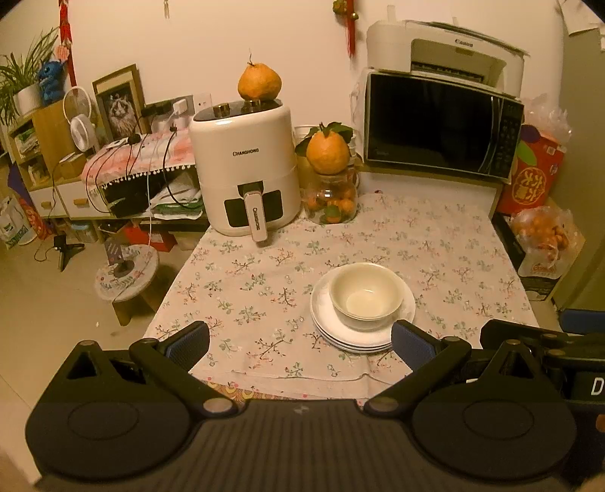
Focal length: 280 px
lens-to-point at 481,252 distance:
60 centimetres
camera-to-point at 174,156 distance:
87 centimetres
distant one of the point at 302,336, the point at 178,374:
The point at 302,336
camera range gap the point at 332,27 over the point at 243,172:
15 centimetres
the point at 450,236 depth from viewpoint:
65 centimetres
